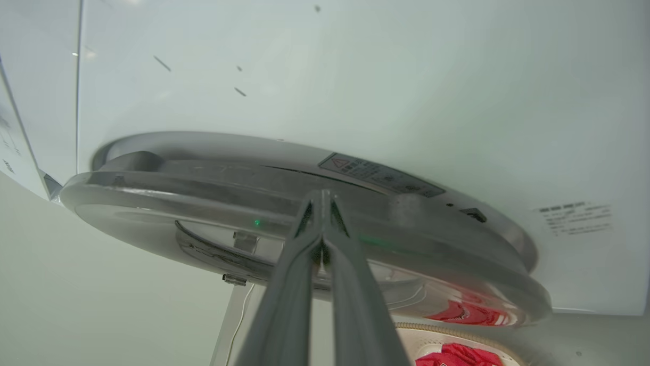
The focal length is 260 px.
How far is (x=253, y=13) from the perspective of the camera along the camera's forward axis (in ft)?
0.28

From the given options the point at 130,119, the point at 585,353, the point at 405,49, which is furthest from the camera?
the point at 585,353

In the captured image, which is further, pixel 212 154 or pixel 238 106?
pixel 212 154

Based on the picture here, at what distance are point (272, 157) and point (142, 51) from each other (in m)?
0.08

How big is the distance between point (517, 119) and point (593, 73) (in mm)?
26

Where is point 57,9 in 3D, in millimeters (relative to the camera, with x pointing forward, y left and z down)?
(95, 105, -68)

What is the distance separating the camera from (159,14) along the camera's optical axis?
0.09 m

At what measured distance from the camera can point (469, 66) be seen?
91 millimetres

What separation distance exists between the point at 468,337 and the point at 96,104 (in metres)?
0.58

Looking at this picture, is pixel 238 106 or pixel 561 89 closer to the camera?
pixel 561 89

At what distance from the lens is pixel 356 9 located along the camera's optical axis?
0.266 feet

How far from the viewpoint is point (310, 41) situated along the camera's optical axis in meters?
0.09

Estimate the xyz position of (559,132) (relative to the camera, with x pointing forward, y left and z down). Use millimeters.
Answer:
(109, -97, -21)

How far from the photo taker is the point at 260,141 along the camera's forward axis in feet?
0.48

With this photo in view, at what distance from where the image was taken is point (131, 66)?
4.51 inches

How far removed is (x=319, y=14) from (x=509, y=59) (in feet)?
0.21

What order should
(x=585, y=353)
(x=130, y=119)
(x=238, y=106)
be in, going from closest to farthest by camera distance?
(x=238, y=106), (x=130, y=119), (x=585, y=353)

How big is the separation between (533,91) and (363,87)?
6.1cm

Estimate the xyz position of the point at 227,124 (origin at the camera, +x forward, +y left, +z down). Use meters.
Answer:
(0.138, 0.052, -0.031)

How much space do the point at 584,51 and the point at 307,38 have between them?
8.8 cm

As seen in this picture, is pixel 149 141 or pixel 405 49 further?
pixel 149 141

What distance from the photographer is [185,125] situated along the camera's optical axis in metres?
0.15

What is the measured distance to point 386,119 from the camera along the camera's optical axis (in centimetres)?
11.7
